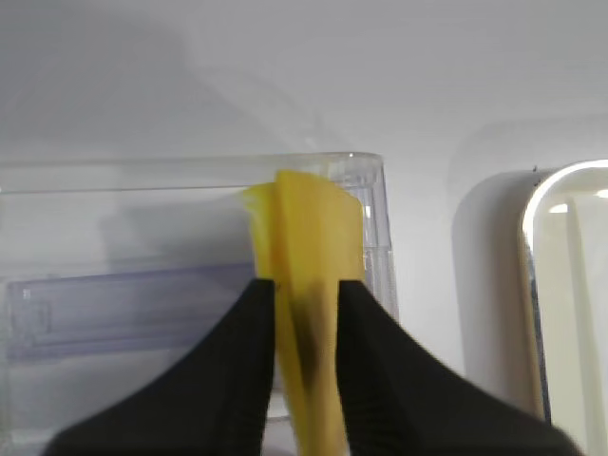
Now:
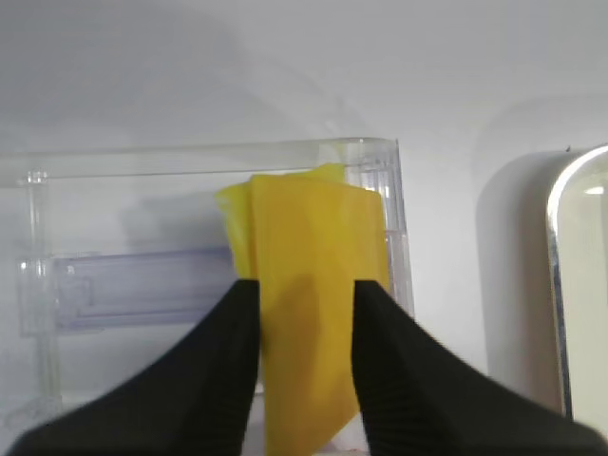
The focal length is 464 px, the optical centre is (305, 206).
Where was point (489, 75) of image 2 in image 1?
[462, 98]
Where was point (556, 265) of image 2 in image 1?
[533, 279]
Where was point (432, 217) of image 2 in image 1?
[411, 234]
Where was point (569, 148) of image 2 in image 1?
[536, 168]
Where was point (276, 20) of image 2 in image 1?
[256, 37]
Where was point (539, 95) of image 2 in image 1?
[508, 118]
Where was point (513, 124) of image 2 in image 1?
[485, 145]
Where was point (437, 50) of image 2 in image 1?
[413, 73]
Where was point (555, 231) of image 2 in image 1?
[530, 246]
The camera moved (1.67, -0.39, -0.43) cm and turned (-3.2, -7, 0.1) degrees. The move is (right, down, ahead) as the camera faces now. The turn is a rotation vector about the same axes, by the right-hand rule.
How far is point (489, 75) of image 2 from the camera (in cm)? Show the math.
In image 1: (462, 98)
Lens distortion: small
With the camera's turn undone = (462, 98) rotated by (3.2, 7, -0.1) degrees = (531, 64)
Parallax in x = 531 - 489 = 42 px
Pixels from centre = 531 - 305 = 226 px
Depth = (focal length * move right - pixels from centre * move ahead) / parallax = (464 * 1.67 - 226 * (-0.43)) / 42 = (774.88 - (-97.18)) / 42 = 872.06 / 42 = 20.8 cm
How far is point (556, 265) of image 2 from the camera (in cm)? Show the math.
In image 1: (533, 279)
Lens distortion: small
With the camera's turn undone = (533, 279) rotated by (3.2, 7, -0.1) degrees = (606, 256)
Parallax in x = 606 - 556 = 50 px
Pixels from centre = 606 - 305 = 301 px
Depth = (focal length * move right - pixels from centre * move ahead) / parallax = (464 * 1.67 - 301 * (-0.43)) / 50 = (774.88 - (-129.43)) / 50 = 904.31 / 50 = 18.1 cm
